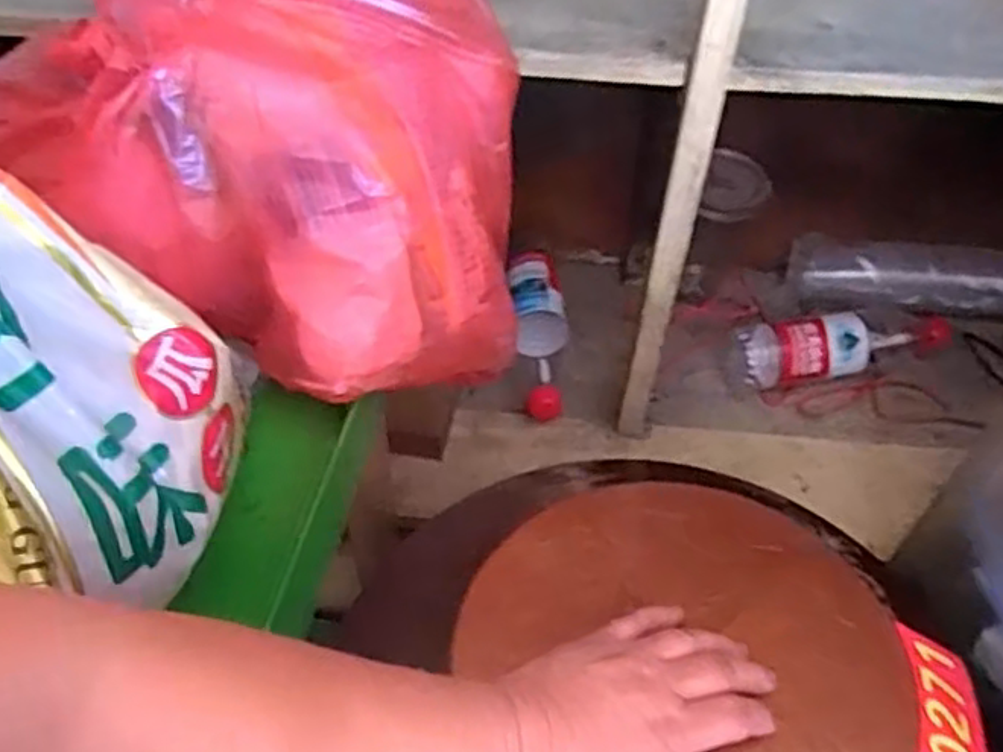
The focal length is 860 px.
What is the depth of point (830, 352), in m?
0.83
